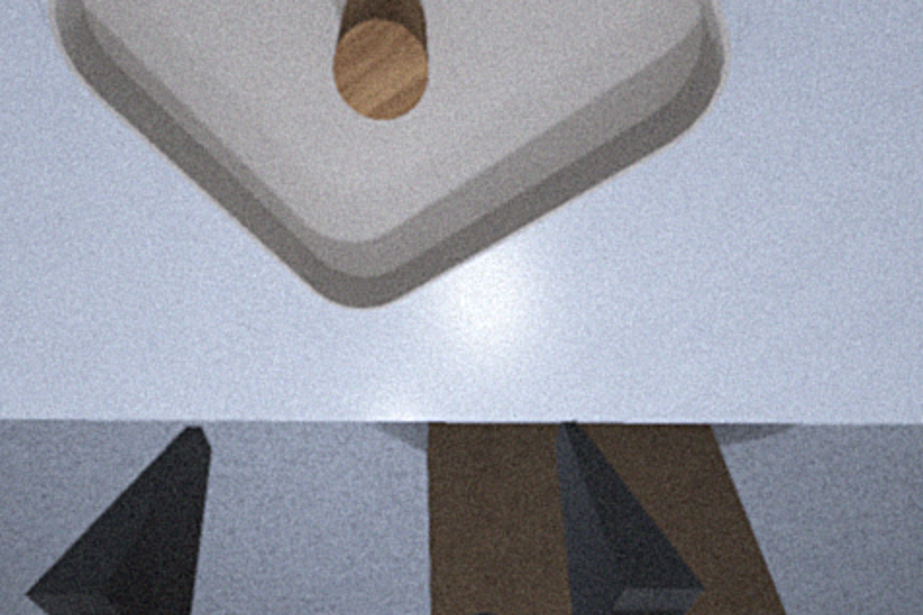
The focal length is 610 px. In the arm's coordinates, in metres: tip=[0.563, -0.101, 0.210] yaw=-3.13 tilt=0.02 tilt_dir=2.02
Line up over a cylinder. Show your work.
Cylinder: at (382, 51)
Where the gripper would land: (394, 80)
Error right in the image ~ -0.004 m
Error up in the image ~ 0.011 m
Image right, in the arm's axes = (cos(yaw), sin(yaw)) = (cos(-3.13), sin(-3.13)) = (-1.000, -0.012)
Image up, in the arm's axes = (-sin(yaw), cos(yaw)) = (0.012, -1.000)
Move = error right * image right + error up * image up = -0.004 * (-1.000, -0.012) + 0.011 * (0.012, -1.000) = (0.004, -0.011) m
Goal = tip + move = (0.563, -0.101) + (0.004, -0.011) = (0.567, -0.112) m
Length of the move = sqrt(0.004**2 + (-0.011)**2) = 0.012 m
Lined up already (within 0.02 m)? 0.012 < 0.02, so yes
